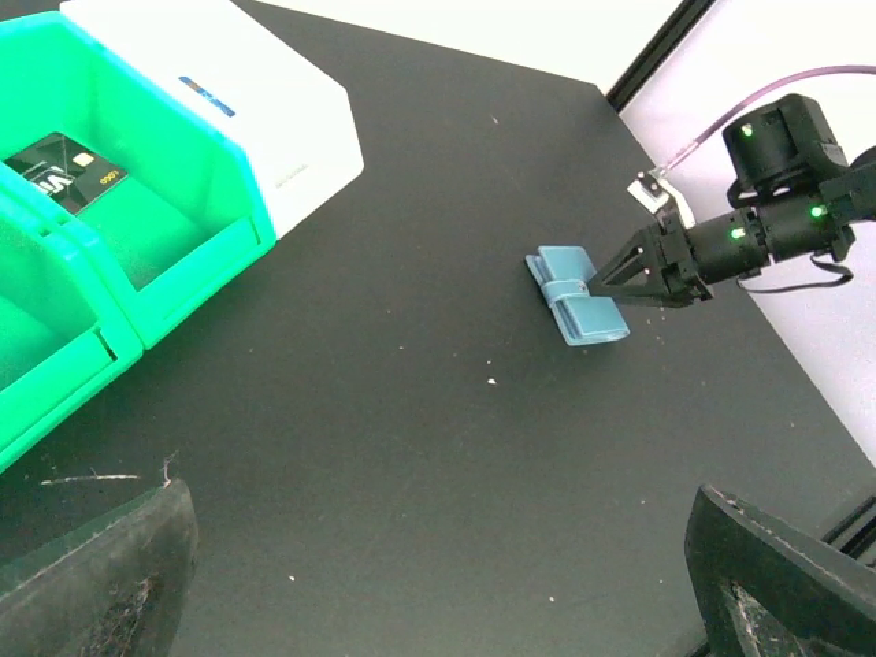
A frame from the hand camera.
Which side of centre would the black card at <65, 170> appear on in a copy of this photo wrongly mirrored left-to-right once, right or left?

Right

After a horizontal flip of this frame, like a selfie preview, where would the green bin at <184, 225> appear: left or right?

Right

